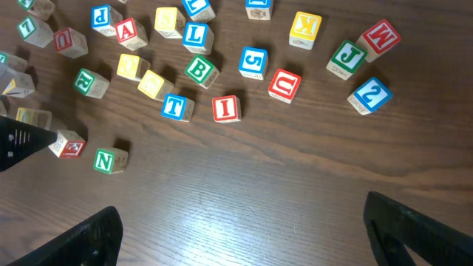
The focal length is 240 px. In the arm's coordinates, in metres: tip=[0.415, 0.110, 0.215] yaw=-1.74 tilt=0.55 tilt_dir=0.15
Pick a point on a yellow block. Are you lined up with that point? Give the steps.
Yellow block: pixel (306, 25)
Spot straight below the gripper: (267, 173)
Error right in the image ≈ 0.049 m
Error up in the image ≈ 0.176 m
Image right, in the arm's axes = (cos(yaw), sin(yaw)) = (cos(-1.74), sin(-1.74)) = (-0.168, -0.986)
Image up, in the arm's axes = (-sin(yaw), cos(yaw)) = (0.986, -0.168)
Move = error right × image right + error up × image up = 0.049 × (-0.168, -0.986) + 0.176 × (0.986, -0.168) = (0.165, -0.078) m
Goal = tip + move = (0.415, 0.110) + (0.165, -0.078) = (0.580, 0.032) m
Length of the move = √(0.165² + (-0.078)²) = 0.183 m
Lined up (within 0.02 m)? 0.183 ≥ 0.02, so no
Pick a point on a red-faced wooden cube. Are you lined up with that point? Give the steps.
Red-faced wooden cube: pixel (68, 146)
Spot straight below the gripper: (267, 173)
Error right in the image ≈ -0.284 m
Error up in the image ≈ 0.036 m
Image right, in the arm's axes = (cos(yaw), sin(yaw)) = (cos(-1.74), sin(-1.74)) = (-0.168, -0.986)
Image up, in the arm's axes = (-sin(yaw), cos(yaw)) = (0.986, -0.168)
Move = error right × image right + error up × image up = -0.284 × (-0.168, -0.986) + 0.036 × (0.986, -0.168) = (0.083, 0.274) m
Goal = tip + move = (0.415, 0.110) + (0.083, 0.274) = (0.498, 0.384) m
Length of the move = √(0.083² + 0.274²) = 0.286 m
Lined up (within 0.02 m)? 0.286 ≥ 0.02, so no
